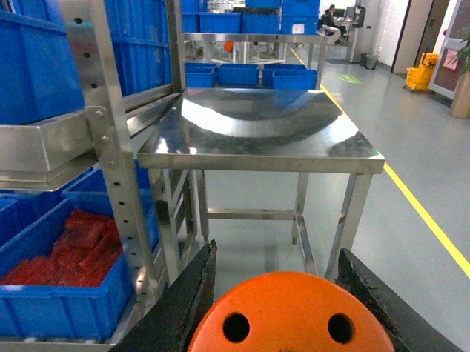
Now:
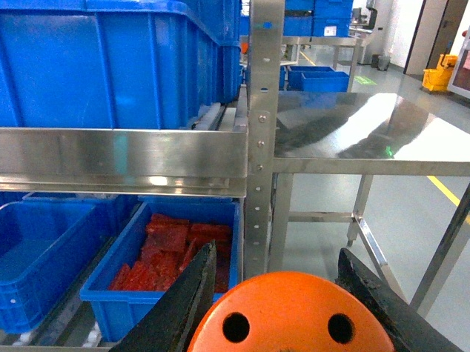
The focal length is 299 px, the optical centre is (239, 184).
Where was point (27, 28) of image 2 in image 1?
out of view
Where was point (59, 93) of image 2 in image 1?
out of view
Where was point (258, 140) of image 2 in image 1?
[100, 135]
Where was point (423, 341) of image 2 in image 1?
on the gripper
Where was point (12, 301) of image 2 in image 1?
out of view
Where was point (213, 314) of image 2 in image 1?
on the gripper
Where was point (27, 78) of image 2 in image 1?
out of view
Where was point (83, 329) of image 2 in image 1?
out of view
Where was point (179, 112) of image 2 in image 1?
out of view
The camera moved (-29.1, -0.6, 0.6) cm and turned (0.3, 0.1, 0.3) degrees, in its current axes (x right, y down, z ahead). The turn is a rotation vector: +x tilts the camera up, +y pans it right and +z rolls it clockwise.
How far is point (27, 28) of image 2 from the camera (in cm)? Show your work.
In image 1: out of view, so can't triangulate
Depth ≈ 35.8 cm
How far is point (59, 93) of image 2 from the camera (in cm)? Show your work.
In image 1: out of view, so can't triangulate
Depth ≈ 39.1 cm
